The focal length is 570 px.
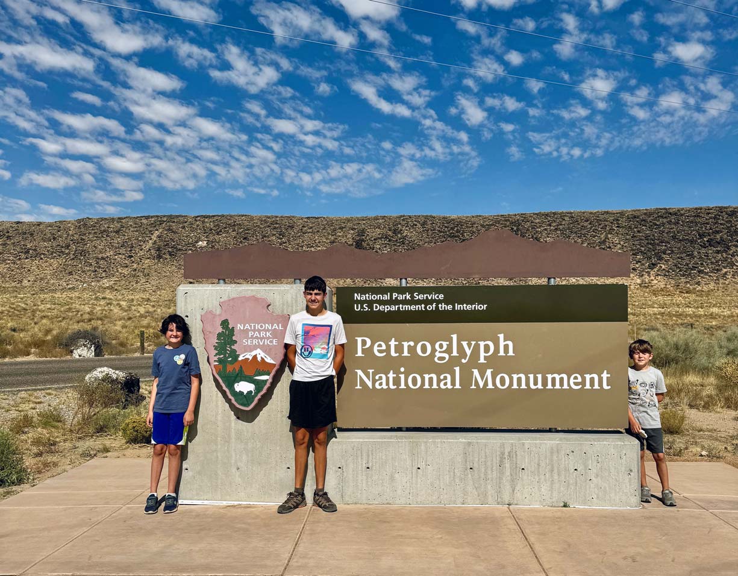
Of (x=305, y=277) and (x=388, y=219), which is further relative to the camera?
(x=388, y=219)

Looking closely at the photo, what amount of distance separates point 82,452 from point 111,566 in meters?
4.21

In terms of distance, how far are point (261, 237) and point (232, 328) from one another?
2587 inches

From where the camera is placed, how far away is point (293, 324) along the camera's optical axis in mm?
4648

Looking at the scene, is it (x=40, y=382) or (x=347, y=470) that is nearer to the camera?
(x=347, y=470)

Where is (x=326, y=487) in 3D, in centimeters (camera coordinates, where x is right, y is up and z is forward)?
(-37, -171, 490)

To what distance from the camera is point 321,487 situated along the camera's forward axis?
4.79 metres

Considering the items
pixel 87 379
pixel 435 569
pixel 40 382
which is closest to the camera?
pixel 435 569

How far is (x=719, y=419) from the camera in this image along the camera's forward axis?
9.70m

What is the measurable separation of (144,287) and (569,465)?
196ft

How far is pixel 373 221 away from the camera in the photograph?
73625 millimetres

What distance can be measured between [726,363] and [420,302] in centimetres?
1211

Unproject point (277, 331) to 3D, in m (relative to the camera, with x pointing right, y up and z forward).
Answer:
(-0.79, -0.38, 4.92)

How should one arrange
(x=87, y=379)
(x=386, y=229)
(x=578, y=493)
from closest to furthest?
1. (x=578, y=493)
2. (x=87, y=379)
3. (x=386, y=229)

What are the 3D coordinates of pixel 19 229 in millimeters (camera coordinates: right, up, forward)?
(-45797, 7699, 74938)

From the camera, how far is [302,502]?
4.84m

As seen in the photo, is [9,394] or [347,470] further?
[9,394]

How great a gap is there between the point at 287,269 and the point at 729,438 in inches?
280

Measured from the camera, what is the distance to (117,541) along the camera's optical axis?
13.4 ft

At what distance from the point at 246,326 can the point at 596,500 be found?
3296 millimetres

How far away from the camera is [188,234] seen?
72.3 metres

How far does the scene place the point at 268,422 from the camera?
495 centimetres

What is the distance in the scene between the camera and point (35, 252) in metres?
68.8
